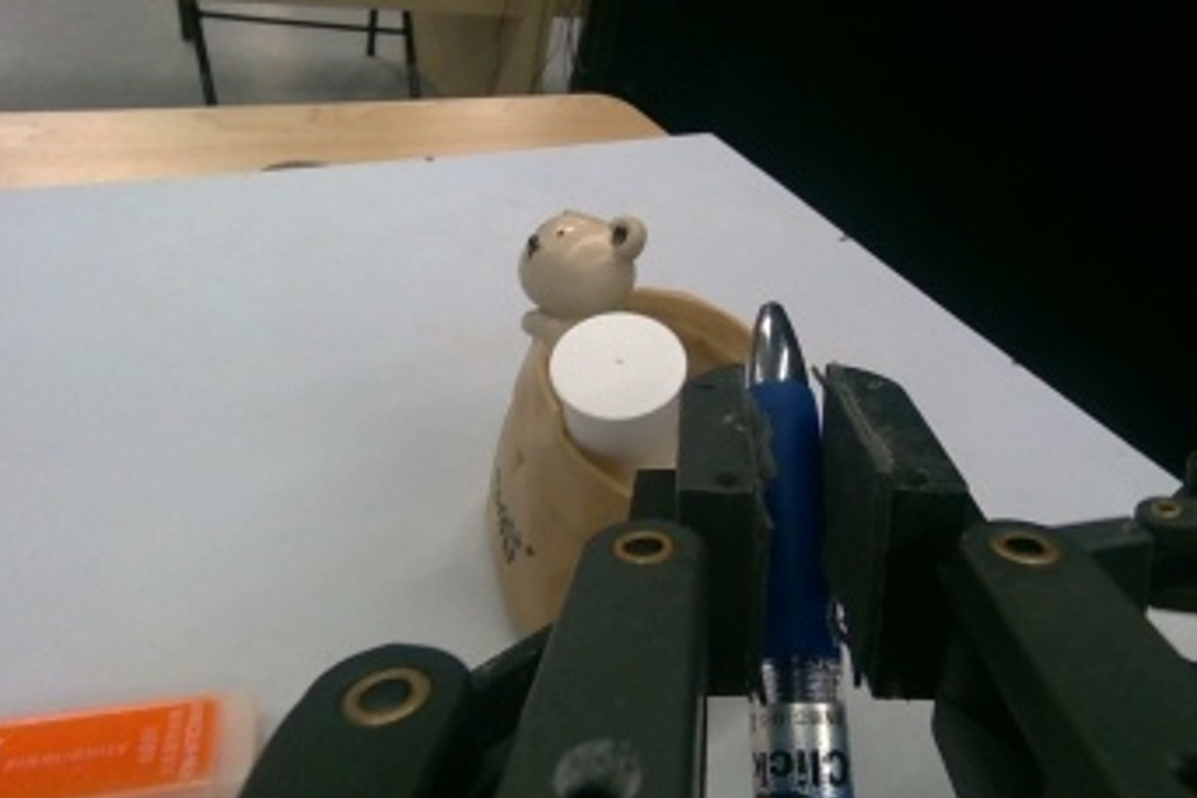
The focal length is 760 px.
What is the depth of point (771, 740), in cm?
7.8
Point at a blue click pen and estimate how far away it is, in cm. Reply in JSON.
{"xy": [789, 509], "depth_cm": 9.0}
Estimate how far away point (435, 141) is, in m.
0.434
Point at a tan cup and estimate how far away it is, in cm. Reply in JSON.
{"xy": [537, 509], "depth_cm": 17.3}
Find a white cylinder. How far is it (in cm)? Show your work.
Pixel: (614, 376)
Edge pixels: (602, 457), (628, 313)
Apparent size = √((628 - 602)² + (457 - 313)²) = 146 px
Physical size ≈ 3.0 cm
Distance = focal length × physical size / apparent size = 760 × 3.0 / 146 = 15.6 cm
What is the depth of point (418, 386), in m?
0.264
